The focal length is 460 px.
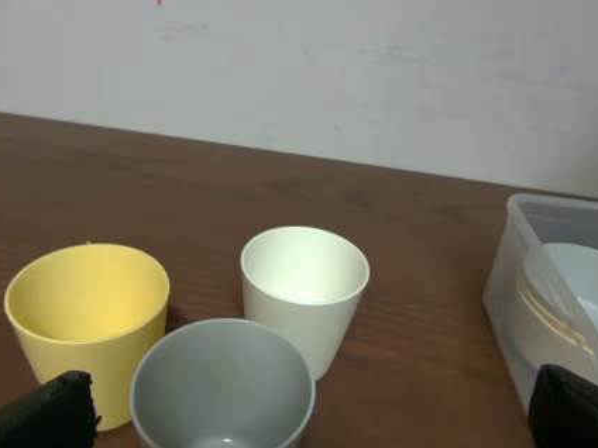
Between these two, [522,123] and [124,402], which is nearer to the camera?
[124,402]

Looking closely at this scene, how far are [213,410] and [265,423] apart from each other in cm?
3.0

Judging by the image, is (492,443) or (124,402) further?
(492,443)

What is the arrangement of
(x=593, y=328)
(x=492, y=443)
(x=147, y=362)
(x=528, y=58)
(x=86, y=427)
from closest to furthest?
(x=86, y=427) → (x=147, y=362) → (x=593, y=328) → (x=492, y=443) → (x=528, y=58)

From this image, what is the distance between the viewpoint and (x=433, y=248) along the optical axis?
46.1cm

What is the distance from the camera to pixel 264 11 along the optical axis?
52.9 centimetres

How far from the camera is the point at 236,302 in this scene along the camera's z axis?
359mm

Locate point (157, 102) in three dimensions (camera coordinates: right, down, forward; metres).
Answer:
(-0.182, -0.156, 0.592)

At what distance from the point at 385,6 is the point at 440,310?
1.135 ft

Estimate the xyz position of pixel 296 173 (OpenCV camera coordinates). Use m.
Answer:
(-0.003, -0.061, 0.564)

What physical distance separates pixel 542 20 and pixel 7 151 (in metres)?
0.623

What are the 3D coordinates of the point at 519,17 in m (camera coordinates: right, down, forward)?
(0.248, -0.232, 0.511)

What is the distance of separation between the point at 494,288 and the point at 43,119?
0.590m

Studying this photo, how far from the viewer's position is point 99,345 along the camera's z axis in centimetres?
21.0

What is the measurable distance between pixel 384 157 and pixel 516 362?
0.346 metres

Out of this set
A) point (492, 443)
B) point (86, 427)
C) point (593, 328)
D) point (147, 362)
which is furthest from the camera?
point (492, 443)

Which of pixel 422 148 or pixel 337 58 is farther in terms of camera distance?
pixel 422 148

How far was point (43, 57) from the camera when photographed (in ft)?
1.882

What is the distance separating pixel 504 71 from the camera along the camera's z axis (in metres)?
0.542

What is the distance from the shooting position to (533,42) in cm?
52.3

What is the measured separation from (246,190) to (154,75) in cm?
20.2

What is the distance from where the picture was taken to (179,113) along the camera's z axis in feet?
1.959

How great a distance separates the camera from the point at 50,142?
55.4 cm
